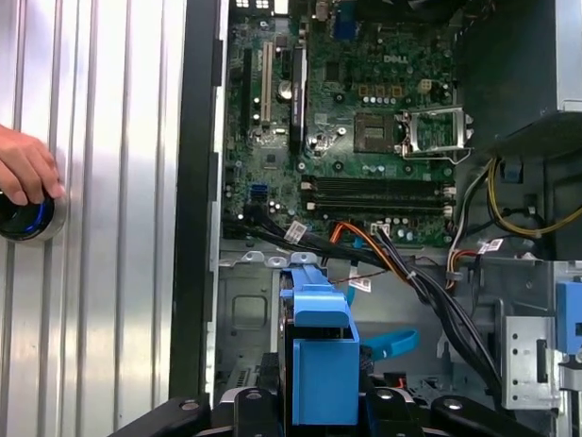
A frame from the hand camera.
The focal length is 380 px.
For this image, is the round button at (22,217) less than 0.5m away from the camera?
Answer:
Yep
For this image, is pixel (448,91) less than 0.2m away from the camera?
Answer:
Nope
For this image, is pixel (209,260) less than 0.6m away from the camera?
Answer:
Yep
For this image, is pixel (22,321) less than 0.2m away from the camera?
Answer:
Nope
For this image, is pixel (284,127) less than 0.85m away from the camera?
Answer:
Yep
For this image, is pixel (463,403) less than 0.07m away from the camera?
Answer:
Nope
